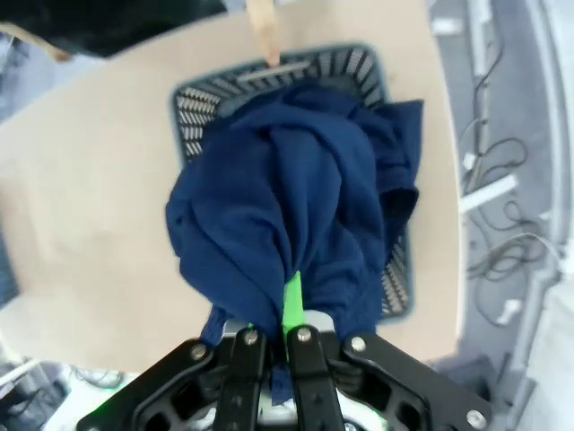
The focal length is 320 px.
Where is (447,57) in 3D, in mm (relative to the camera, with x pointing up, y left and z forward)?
(682, -665, 1111)

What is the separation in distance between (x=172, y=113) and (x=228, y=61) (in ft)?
0.493

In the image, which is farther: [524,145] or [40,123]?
[524,145]

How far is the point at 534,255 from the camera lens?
1272 mm

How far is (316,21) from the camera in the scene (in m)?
0.385

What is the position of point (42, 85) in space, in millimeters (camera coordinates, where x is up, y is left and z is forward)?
(758, 1338, 1322)

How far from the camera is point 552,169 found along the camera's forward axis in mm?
1153

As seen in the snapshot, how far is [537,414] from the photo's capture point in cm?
121.0

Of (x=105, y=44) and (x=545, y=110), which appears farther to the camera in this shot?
(x=545, y=110)

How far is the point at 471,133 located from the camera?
3.879 feet

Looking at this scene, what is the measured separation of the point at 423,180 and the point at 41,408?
9.865 ft

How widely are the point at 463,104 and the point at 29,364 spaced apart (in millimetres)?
2792

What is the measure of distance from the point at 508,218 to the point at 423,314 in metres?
1.121

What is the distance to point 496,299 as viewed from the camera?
1.360 metres

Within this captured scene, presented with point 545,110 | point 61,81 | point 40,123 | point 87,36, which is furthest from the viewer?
point 61,81

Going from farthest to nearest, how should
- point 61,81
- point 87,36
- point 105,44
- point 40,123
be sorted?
point 61,81 > point 105,44 > point 87,36 > point 40,123

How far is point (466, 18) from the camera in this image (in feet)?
3.430

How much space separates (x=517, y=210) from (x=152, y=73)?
1.502 m

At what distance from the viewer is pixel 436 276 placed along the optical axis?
45.6 cm

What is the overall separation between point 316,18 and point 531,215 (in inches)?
55.42

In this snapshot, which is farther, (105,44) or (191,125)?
(105,44)

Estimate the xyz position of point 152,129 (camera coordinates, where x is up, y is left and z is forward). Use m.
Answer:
(0.141, 0.200, 0.451)

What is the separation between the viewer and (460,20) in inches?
41.44
